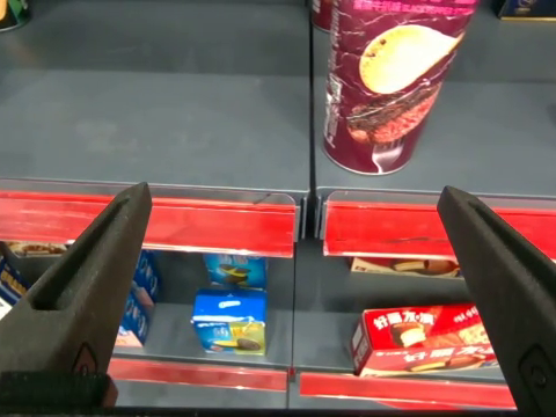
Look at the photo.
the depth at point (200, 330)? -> Roughly 0.497m
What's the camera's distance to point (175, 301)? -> Roughly 0.598m
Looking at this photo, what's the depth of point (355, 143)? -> Roughly 0.248m
